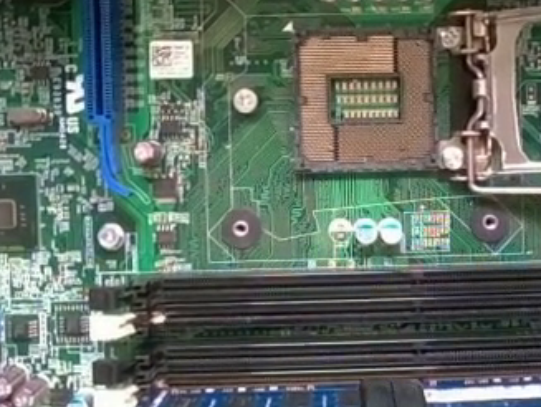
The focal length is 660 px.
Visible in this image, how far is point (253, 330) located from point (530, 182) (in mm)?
94

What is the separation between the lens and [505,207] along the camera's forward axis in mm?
191

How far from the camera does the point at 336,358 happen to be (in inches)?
7.57

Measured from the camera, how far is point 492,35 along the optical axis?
0.185m

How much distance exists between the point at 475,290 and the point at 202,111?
0.319 feet

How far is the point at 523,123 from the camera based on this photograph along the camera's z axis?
0.190 meters

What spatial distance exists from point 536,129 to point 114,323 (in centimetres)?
13.5

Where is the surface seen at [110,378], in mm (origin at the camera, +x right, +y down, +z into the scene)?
(-43, 48, 185)

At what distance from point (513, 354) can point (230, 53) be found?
0.404 ft

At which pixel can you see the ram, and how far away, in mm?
(245, 402), 178 mm

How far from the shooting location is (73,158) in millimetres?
204

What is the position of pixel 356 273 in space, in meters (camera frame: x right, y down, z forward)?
(0.026, 0.021, 0.192)

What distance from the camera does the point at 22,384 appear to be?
202 millimetres

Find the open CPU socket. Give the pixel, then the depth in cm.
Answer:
[361,103], 19.4 cm

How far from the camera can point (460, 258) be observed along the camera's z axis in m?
0.194

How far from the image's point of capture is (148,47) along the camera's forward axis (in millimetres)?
201
